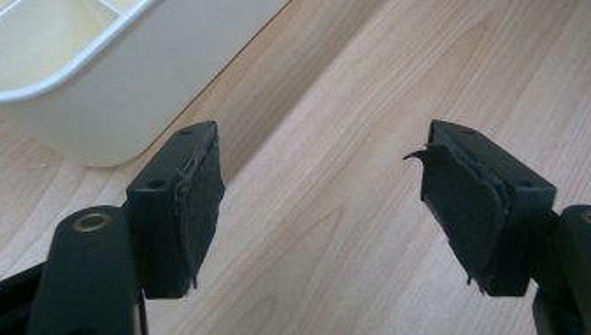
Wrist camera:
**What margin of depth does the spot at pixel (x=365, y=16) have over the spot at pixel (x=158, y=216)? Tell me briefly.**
It's 5.6 in deeper.

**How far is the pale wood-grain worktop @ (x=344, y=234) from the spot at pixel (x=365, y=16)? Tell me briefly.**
Straight line: 4.9 in.

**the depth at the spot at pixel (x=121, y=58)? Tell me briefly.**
Somewhere near 4.9 in.

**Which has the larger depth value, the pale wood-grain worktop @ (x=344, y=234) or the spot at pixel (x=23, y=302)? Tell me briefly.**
Looks like the pale wood-grain worktop @ (x=344, y=234).

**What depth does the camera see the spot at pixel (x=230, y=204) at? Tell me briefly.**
The spot at pixel (x=230, y=204) sits about 7.0 in away.

